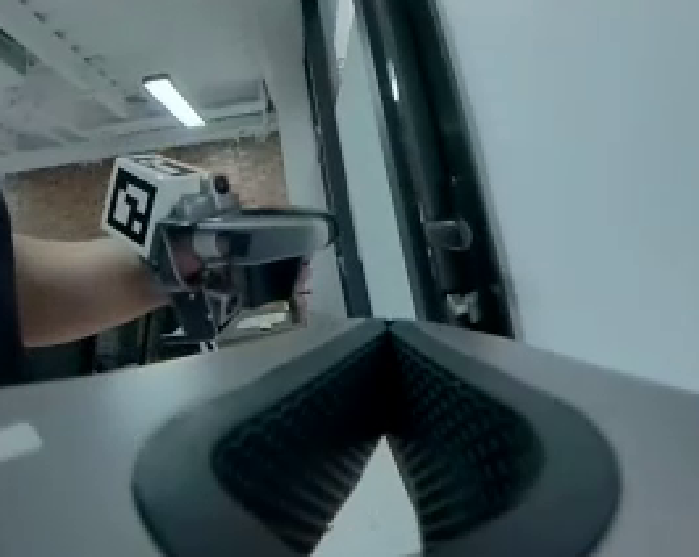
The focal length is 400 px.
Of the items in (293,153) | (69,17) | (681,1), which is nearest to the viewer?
(681,1)

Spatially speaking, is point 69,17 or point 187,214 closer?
point 187,214

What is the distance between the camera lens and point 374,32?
46.1 centimetres

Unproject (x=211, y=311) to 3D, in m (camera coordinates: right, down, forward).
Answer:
(-0.117, 0.031, 0.349)

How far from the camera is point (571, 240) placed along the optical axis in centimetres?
28.2

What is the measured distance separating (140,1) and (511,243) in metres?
2.71

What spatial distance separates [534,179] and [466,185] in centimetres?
10.8

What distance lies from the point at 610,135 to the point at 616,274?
9.6 cm

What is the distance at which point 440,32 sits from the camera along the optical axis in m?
0.37

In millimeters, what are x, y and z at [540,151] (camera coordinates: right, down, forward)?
(153, -95, 285)

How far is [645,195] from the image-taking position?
7.71 inches

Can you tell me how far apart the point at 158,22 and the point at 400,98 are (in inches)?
105.51

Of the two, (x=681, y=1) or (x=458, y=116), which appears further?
(x=458, y=116)

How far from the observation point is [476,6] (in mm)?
295

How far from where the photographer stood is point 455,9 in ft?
1.08

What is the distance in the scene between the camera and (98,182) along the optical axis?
4.42 meters

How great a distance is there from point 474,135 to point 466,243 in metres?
0.11

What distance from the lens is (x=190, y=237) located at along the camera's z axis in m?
0.32

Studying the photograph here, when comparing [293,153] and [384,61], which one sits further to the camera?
[293,153]

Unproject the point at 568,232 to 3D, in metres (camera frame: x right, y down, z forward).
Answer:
(0.168, -0.027, 0.282)

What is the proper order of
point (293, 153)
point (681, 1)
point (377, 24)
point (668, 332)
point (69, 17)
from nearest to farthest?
point (681, 1)
point (668, 332)
point (377, 24)
point (69, 17)
point (293, 153)

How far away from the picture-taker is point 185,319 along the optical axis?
1.186 ft

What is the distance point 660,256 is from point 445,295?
0.28 metres
